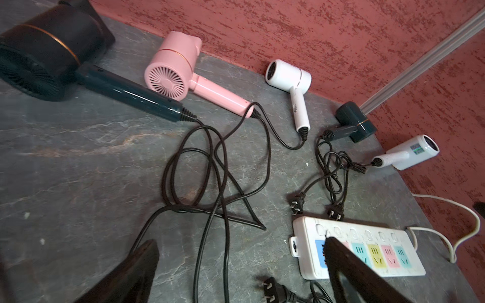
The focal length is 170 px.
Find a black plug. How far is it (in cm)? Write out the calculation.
Location: (297, 207)
Opposite edges: (296, 214), (299, 194)
Span in the image = √((299 - 296)² + (214 - 194)²) = 20 px
Real span ≈ 3.4 cm
Distance = focal length · real span / span in the image = 170 · 3.4 / 20 = 28.9 cm
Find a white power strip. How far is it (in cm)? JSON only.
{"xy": [383, 247], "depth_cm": 32.0}
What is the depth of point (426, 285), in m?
0.366
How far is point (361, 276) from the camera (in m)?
0.067
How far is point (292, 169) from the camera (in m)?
0.362
